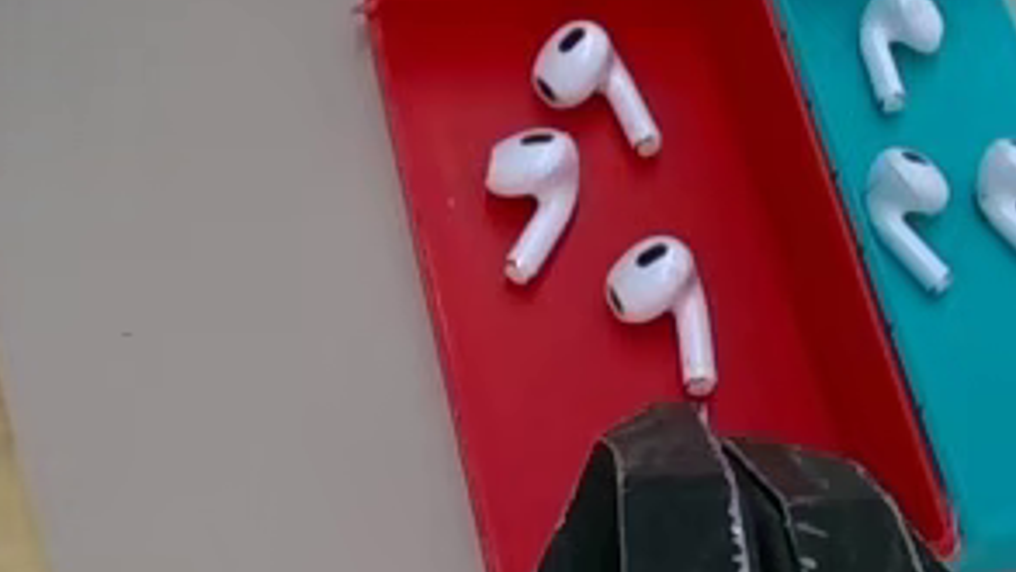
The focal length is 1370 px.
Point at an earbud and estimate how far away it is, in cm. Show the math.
Position in the image: (653, 282)
Edges: (626, 254), (712, 344)
Size in the image = sqrt((712 - 626)^2 + (344 - 254)^2) = 124 px
True size ≈ 2.4 cm
Depth = focal length * true size / size in the image = 1370 * 2.4 / 124 = 26.5 cm
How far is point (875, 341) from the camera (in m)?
0.247
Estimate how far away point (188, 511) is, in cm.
24.3
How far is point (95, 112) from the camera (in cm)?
27.2
